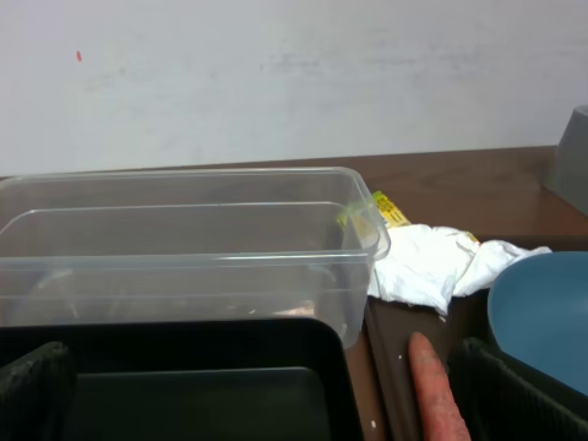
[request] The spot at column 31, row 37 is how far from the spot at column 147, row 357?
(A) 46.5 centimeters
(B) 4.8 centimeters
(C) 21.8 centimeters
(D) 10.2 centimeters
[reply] (A)
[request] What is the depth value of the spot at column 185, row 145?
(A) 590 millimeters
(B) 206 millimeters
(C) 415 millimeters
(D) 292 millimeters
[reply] (A)
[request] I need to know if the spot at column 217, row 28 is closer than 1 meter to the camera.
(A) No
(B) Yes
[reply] (B)
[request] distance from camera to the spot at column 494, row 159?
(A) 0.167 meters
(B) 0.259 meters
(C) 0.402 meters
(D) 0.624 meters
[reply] (D)
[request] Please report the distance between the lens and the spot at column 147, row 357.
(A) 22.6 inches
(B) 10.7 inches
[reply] (B)
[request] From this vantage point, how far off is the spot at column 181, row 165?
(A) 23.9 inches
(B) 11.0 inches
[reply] (A)
